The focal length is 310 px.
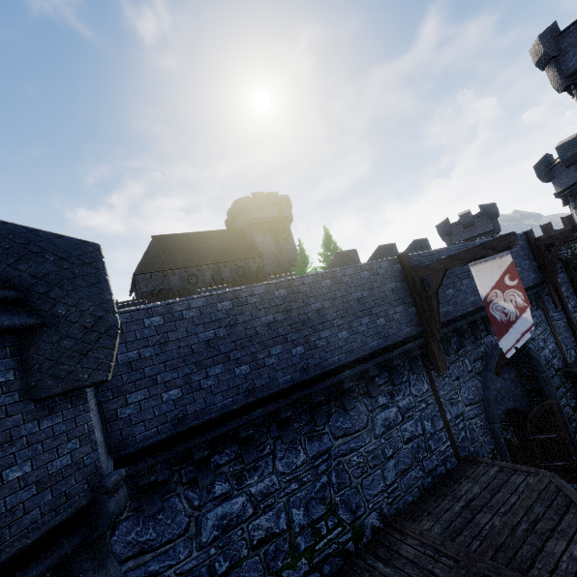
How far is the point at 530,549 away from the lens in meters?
6.20

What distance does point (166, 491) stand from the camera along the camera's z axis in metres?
6.03

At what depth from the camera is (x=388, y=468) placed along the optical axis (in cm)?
859

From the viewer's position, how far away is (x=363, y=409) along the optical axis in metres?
8.71

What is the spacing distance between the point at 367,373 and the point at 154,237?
35311 mm

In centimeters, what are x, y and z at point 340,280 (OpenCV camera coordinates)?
(150, -24, 889)

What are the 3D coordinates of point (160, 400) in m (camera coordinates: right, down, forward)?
(-2.46, 2.15, 5.96)

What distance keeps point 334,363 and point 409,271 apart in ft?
13.9

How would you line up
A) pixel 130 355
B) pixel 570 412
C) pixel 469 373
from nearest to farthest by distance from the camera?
pixel 130 355, pixel 469 373, pixel 570 412

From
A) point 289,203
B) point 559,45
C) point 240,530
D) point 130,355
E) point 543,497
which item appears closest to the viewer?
point 130,355

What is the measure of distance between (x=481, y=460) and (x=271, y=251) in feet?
114

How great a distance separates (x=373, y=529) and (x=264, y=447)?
3.79 m

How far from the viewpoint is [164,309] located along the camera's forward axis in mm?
6429

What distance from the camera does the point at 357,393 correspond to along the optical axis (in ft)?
28.7

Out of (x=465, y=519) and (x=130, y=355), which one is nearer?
(x=130, y=355)

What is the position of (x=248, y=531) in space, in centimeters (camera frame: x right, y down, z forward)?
(-85, 516, 652)

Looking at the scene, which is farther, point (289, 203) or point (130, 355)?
point (289, 203)

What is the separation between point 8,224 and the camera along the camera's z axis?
12.4 feet

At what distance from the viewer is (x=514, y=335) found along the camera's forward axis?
8221 mm

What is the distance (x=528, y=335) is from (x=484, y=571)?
535 cm

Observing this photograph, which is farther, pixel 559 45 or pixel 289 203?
pixel 289 203

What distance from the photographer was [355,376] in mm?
8876

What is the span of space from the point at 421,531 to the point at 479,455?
449 cm
